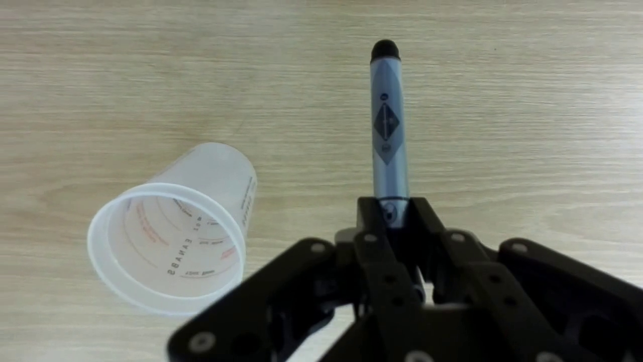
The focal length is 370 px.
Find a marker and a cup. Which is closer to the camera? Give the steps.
Marker: pixel (387, 99), depth ≈ 16.8 cm
Cup: pixel (168, 232), depth ≈ 27.2 cm
Depths: 16.8 < 27.2
Closer to the camera: marker
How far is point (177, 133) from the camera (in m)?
0.295
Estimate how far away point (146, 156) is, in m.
0.304
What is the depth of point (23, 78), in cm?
27.9
